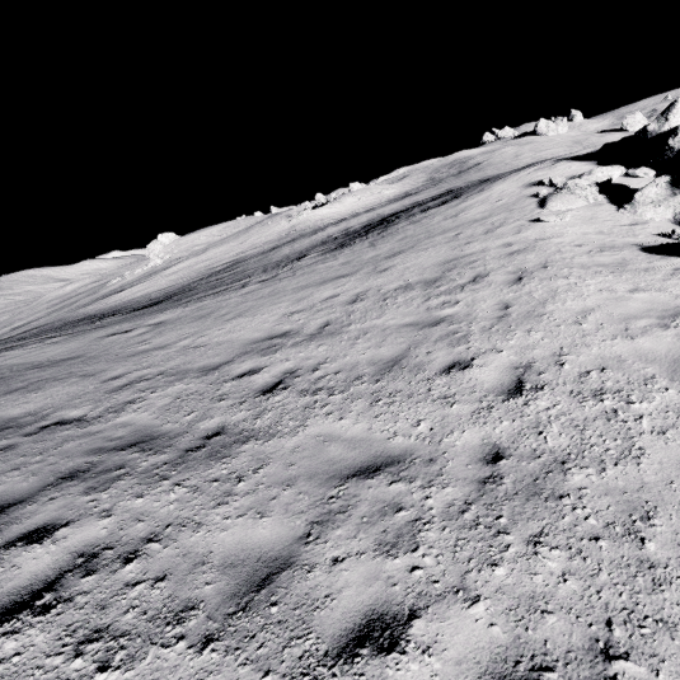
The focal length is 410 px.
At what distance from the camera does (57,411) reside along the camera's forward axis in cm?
898

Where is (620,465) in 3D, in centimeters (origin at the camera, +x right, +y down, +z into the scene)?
(289, 128, 413)

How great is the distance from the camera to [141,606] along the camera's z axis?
3749 mm

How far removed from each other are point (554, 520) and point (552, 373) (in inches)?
102

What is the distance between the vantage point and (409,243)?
14986 millimetres

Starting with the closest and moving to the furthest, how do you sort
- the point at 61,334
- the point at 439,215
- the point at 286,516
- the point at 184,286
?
the point at 286,516 < the point at 439,215 < the point at 61,334 < the point at 184,286

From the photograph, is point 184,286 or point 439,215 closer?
point 439,215

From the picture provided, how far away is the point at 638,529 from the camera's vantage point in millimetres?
3440

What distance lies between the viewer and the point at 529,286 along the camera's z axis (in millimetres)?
8449

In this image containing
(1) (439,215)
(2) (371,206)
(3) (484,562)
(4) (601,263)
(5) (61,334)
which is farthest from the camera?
(2) (371,206)

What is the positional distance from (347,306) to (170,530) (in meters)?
6.96

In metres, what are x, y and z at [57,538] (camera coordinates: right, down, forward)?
(-3.11, 2.18, 4.78)

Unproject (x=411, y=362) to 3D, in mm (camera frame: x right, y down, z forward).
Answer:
(1236, 373, 6970)

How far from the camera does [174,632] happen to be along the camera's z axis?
346 centimetres

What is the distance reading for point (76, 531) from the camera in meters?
4.83

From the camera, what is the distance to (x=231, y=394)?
25.1 ft

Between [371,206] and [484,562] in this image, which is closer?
[484,562]

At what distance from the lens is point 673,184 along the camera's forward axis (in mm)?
11591

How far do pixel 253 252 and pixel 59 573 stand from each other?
119 ft

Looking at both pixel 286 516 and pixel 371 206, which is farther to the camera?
pixel 371 206

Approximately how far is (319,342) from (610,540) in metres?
6.33

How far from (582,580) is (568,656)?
2.00 feet

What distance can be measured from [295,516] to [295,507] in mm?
135
